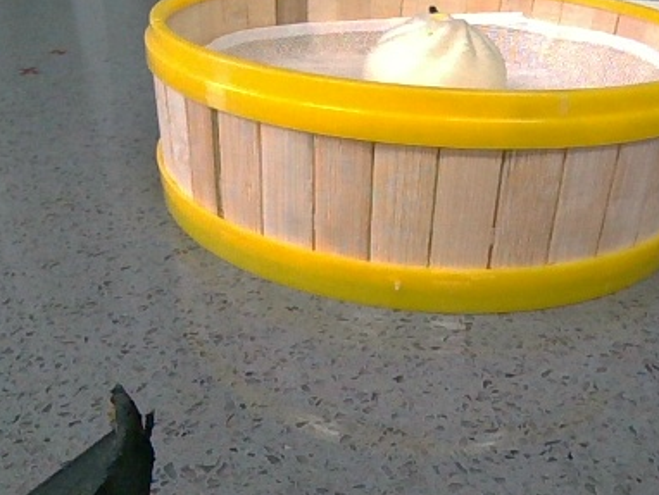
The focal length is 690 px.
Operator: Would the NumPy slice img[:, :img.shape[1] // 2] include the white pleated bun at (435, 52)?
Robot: No.
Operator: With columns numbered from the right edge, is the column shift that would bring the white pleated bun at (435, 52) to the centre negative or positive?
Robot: Positive.
